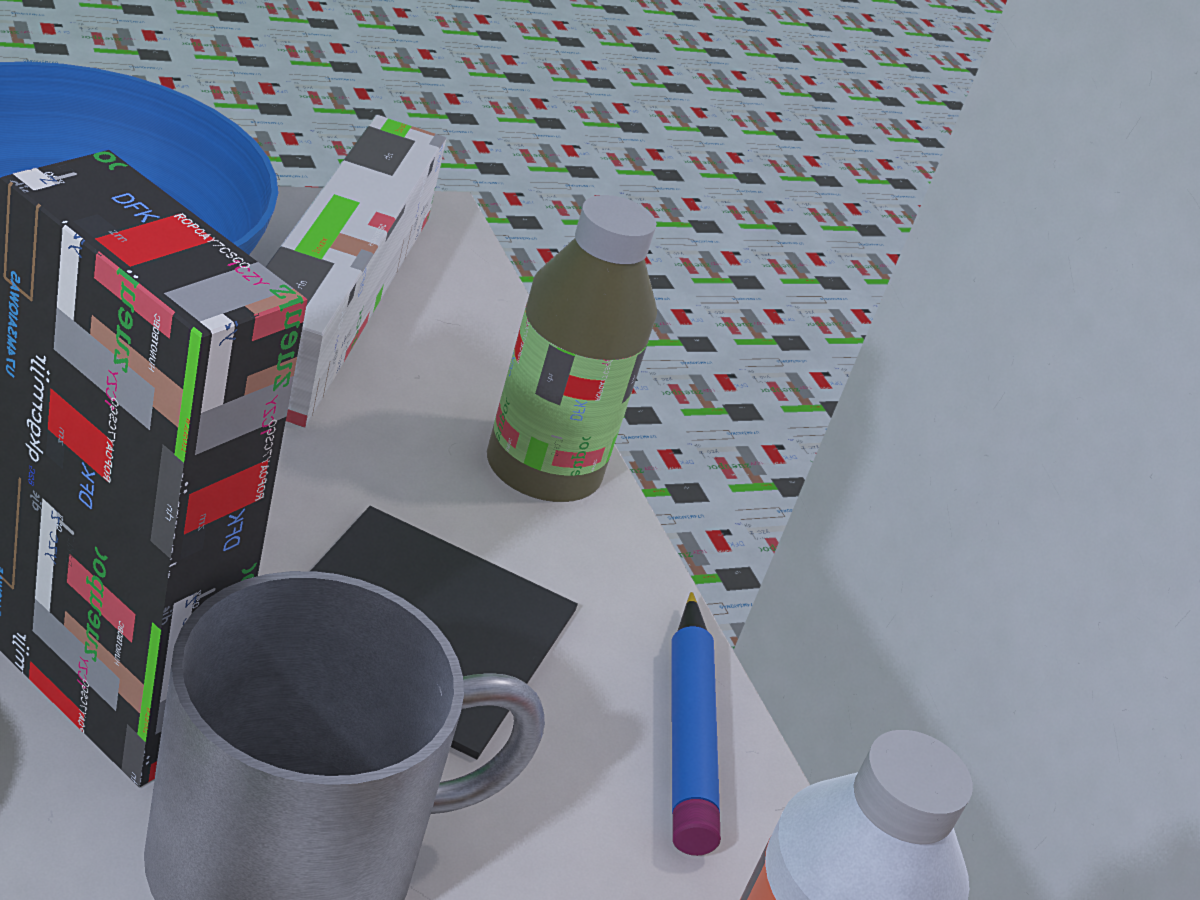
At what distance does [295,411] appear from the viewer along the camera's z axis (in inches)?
27.97

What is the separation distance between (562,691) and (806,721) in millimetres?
598

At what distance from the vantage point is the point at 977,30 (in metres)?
3.628

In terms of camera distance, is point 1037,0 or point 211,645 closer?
point 211,645

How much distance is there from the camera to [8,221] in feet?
1.580

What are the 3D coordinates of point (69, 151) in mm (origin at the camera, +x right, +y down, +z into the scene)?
(-251, -141, 799)

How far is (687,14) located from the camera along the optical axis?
10.766 ft

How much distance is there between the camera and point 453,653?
0.510 meters

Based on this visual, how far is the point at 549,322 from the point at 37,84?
0.966 ft

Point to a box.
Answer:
(355, 247)

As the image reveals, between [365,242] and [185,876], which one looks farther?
[365,242]

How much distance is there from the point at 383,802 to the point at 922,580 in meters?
0.652

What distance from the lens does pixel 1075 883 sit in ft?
3.120

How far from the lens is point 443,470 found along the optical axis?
0.717m

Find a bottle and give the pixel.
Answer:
(577,356)

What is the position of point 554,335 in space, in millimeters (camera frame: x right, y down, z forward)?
(-18, -46, 673)

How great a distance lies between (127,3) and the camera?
106.89 inches

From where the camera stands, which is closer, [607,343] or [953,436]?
[607,343]

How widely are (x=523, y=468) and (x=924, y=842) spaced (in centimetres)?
29.4
